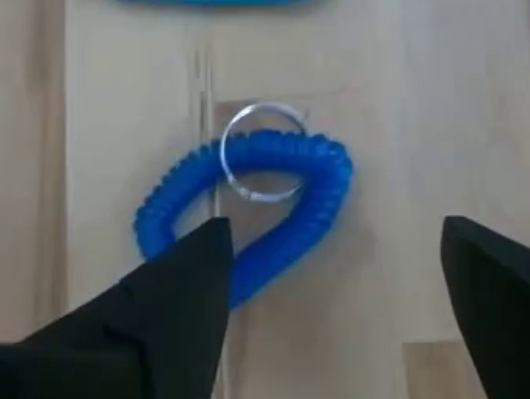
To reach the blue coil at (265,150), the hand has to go left.
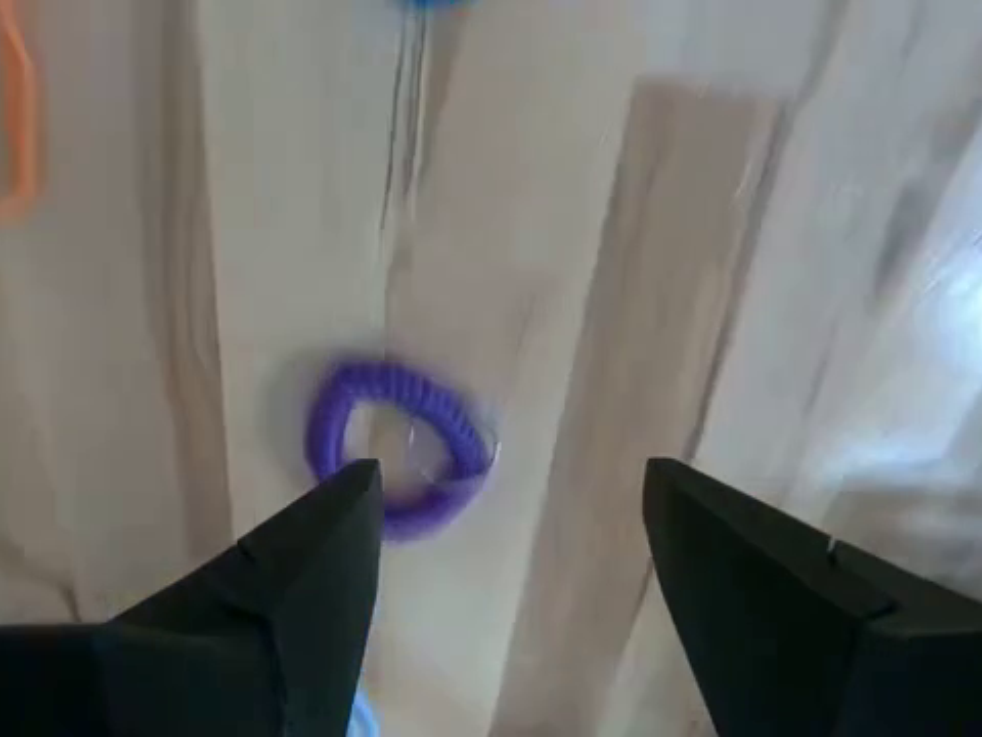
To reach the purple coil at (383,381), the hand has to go left.
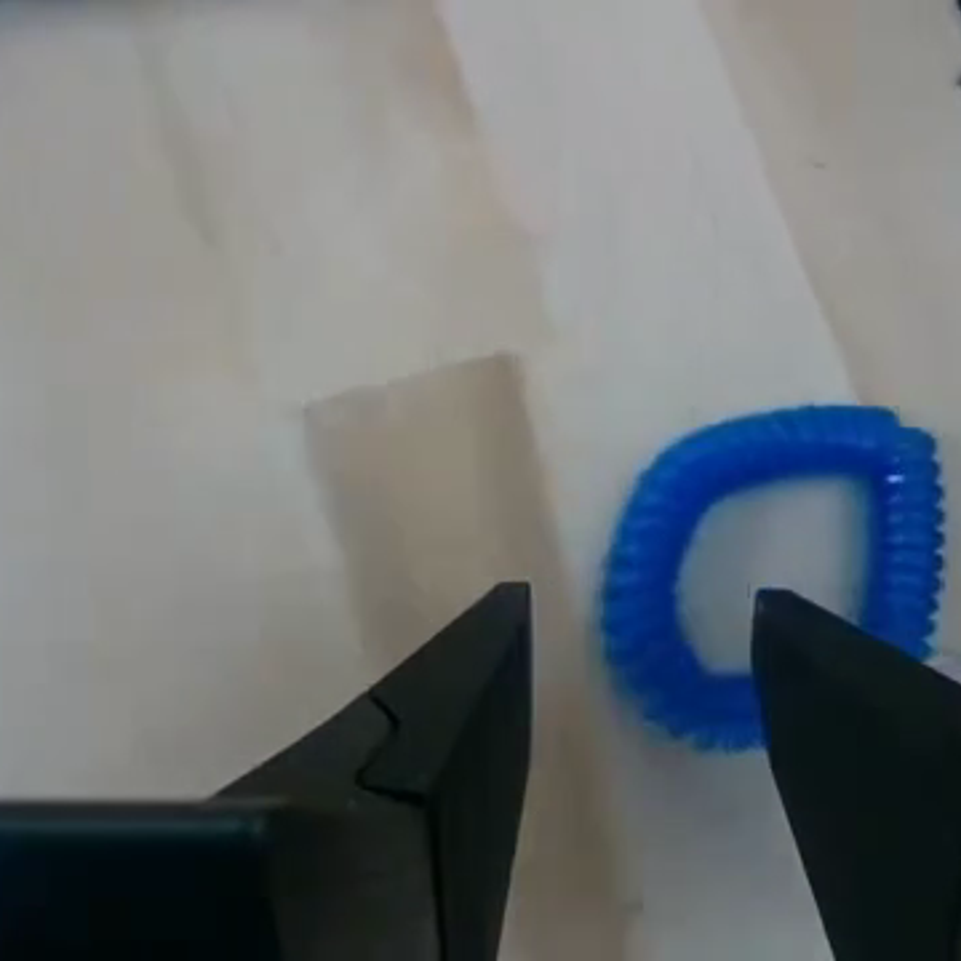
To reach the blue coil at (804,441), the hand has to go right.
